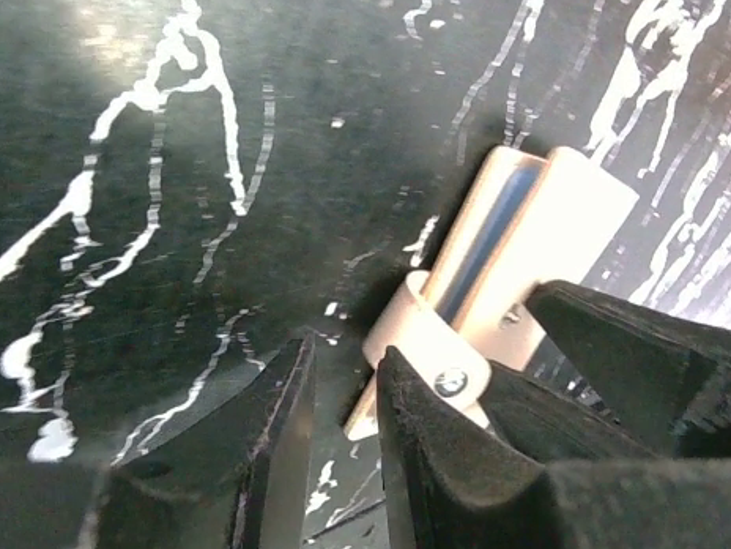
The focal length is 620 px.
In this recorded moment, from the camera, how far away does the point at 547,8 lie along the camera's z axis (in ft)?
0.486

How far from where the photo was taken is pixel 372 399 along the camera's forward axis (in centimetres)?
19.3

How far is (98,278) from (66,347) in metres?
0.015

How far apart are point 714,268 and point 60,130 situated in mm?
452

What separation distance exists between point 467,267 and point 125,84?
11.1 cm

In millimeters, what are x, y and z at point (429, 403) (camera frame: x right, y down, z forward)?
(10, 21, 101)

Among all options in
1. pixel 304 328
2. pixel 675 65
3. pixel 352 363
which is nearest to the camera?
pixel 304 328

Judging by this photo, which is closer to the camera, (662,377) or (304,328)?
(304,328)

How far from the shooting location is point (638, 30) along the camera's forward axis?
0.598 ft

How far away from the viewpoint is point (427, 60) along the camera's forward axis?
5.17 inches

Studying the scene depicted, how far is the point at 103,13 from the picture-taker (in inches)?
3.30

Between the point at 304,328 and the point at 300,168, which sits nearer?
the point at 300,168

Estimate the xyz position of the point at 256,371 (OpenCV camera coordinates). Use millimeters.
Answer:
(-27, 24, 153)

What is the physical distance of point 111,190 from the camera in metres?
0.100

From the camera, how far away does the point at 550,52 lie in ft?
0.522

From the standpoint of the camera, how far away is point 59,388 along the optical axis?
0.116 meters

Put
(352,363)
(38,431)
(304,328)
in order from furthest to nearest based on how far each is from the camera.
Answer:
(352,363), (304,328), (38,431)

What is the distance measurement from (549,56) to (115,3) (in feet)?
0.370

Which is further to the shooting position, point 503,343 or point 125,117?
point 503,343

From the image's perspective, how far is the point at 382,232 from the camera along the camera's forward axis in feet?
0.509

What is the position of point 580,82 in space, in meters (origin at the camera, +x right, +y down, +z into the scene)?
(0.061, -0.055, 0.177)

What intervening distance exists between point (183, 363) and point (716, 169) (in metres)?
0.286
